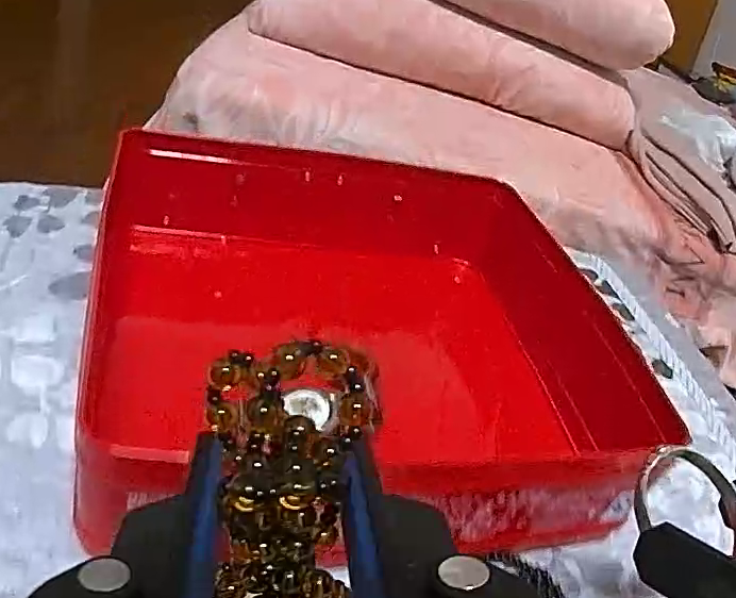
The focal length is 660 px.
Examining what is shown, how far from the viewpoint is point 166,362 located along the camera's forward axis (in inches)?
11.92

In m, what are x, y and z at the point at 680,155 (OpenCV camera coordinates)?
(0.525, -0.230, 0.983)

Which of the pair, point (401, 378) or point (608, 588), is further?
point (401, 378)

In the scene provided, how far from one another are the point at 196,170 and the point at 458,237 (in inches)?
7.12

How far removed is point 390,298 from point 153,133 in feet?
0.560

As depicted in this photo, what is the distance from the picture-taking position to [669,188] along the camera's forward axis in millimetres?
931

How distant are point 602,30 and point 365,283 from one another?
729mm

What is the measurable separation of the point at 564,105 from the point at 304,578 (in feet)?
3.198

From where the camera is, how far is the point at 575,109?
96.8 centimetres

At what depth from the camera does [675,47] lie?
312.8 cm

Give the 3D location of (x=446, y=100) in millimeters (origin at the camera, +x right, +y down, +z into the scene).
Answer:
(121, -293, 943)

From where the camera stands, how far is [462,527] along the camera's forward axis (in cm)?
23.9

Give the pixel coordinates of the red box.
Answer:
(396, 478)

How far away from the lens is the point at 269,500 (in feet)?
0.362

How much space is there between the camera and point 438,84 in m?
0.953

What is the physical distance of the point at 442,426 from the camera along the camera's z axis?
0.325 m

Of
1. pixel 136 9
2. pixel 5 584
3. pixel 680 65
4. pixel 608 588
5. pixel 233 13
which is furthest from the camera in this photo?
pixel 680 65

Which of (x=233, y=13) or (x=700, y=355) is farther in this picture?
(x=233, y=13)
